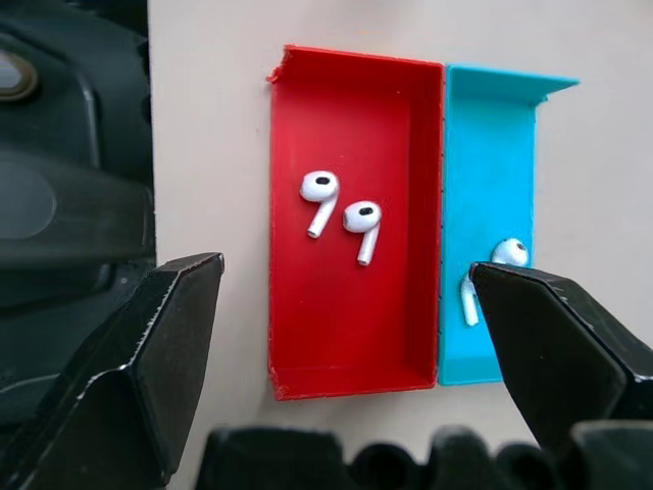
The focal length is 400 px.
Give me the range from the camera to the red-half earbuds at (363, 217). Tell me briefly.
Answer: 0.186 m or so.
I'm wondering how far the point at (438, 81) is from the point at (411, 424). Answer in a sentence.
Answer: That's roughly 0.170 m.
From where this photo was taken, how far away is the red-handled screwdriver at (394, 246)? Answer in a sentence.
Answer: I don't see the red-handled screwdriver anywhere in the frame.
